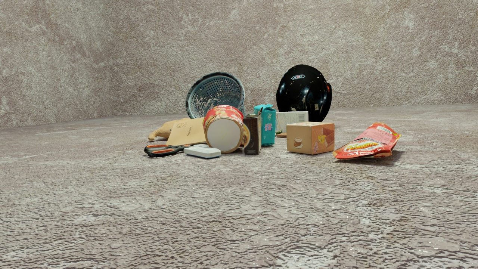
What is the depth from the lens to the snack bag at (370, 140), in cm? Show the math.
Edge pixels: (333, 151), (393, 148)
Actual size across the line of sight ≈ 14.8 cm
Size in the image = sqrt((393 - 333)^2 + (151 - 148)^2) = 60 px
Focal length ≈ 340 px
Distance = focal length * actual size / size in the image = 340 * 14.8 / 60 = 83.9 cm
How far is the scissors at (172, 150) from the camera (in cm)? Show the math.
Edge pixels: (146, 146), (193, 146)
Actual size across the line of sight ≈ 14.4 cm
Size in the image = 193 - 146 = 47 px
Distance = focal length * actual size / size in the image = 340 * 14.4 / 47 = 104.2 cm
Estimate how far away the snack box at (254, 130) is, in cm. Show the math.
Edge pixels: (262, 107), (245, 154)
Actual size across the line of sight ≈ 14.3 cm
Size in the image = sqrt((262 - 245)^2 + (154 - 107)^2) = 50 px
Distance = focal length * actual size / size in the image = 340 * 14.3 / 50 = 97.2 cm
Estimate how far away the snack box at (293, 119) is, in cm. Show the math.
Edge pixels: (276, 121), (308, 121)
Actual size across the line of sight ≈ 13.1 cm
Size in the image = 308 - 276 = 32 px
Distance = focal length * actual size / size in the image = 340 * 13.1 / 32 = 139.2 cm
